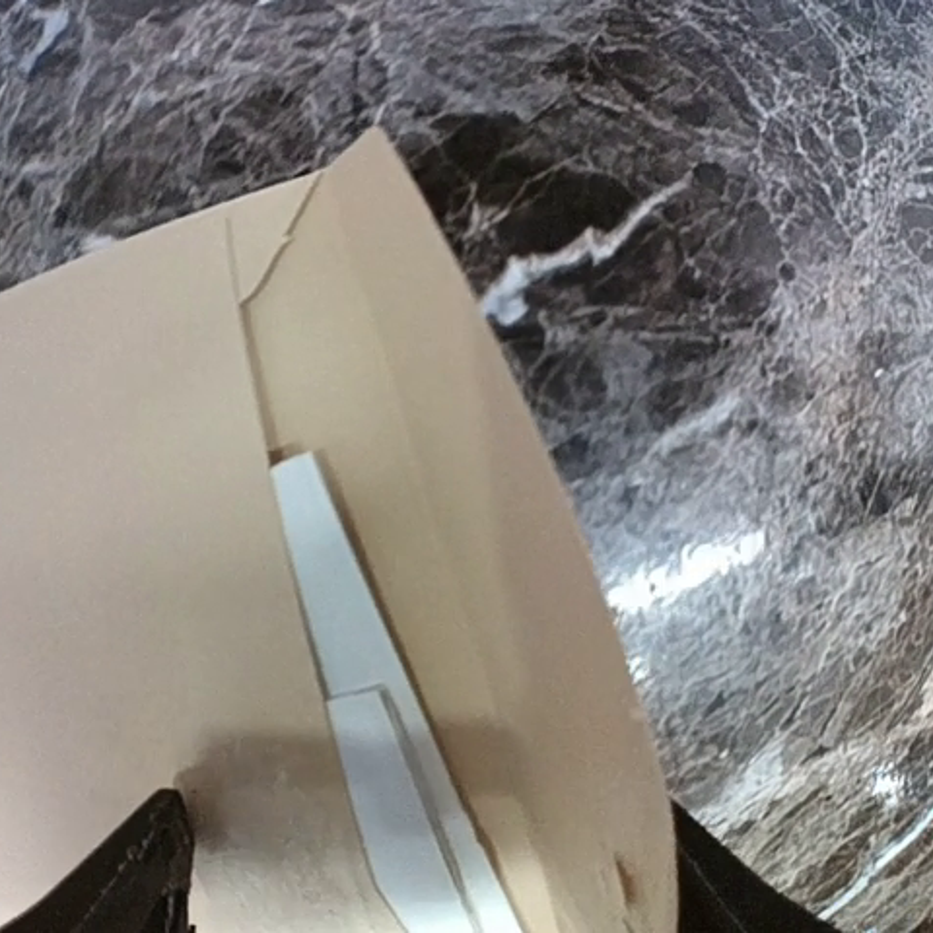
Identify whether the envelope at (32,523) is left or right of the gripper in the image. Looks like left.
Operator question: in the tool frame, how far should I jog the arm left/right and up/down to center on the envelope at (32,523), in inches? It's 2.2 inches left and 1.7 inches up.
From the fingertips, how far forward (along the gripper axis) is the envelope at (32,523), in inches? Estimated 0.6 inches.
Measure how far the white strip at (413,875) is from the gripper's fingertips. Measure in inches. About 0.6 inches straight-line.
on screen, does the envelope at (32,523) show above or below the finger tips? In the frame, the envelope at (32,523) is above the finger tips.
